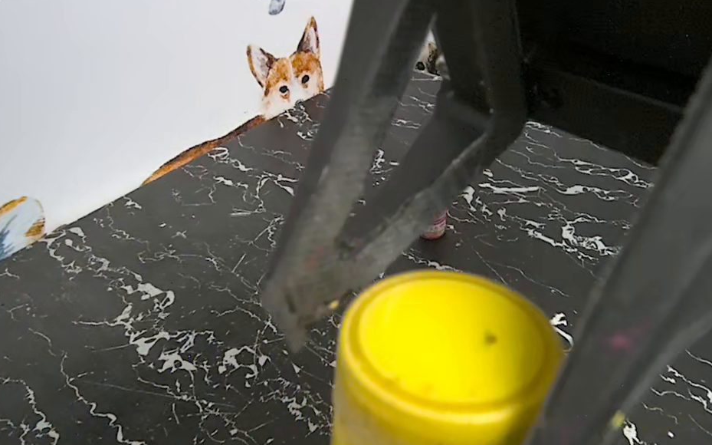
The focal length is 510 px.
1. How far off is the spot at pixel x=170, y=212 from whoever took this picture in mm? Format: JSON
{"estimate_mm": 655}
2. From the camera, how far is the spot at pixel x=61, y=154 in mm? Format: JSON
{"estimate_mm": 669}
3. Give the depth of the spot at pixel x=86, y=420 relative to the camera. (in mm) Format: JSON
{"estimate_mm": 448}
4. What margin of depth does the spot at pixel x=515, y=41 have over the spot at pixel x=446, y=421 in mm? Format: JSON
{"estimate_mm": 46}
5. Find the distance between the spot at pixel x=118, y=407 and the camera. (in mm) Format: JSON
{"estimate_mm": 454}
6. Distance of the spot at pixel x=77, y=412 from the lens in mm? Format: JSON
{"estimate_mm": 456}
